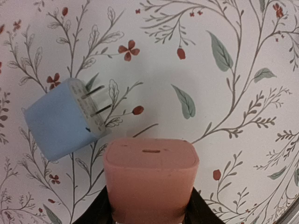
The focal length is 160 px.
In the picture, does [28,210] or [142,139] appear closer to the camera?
[142,139]

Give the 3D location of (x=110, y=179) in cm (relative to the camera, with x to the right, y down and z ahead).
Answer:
(-1.6, 2.9, 6.1)

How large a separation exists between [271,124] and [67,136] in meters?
0.159

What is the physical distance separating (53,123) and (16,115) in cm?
6.8

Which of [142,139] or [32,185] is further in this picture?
[32,185]

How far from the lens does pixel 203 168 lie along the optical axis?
116 mm

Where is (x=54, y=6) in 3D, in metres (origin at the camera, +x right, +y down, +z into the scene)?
(-0.078, -0.086, 0.097)

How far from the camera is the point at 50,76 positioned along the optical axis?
10.6 centimetres

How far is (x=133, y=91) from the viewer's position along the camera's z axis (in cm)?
10.8

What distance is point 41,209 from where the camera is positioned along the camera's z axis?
12.7 cm

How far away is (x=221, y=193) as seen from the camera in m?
0.121

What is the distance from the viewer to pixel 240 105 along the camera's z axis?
0.357 ft

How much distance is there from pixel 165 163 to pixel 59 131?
0.065 m

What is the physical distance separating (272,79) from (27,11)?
0.225 meters

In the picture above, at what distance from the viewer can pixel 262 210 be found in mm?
126

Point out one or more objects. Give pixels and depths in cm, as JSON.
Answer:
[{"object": "pink plug block", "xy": [150, 177], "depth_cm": 5.9}, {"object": "light blue plug", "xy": [60, 122], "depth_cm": 8.4}]

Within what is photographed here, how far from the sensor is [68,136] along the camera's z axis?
3.36 inches

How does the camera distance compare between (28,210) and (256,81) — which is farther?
(28,210)
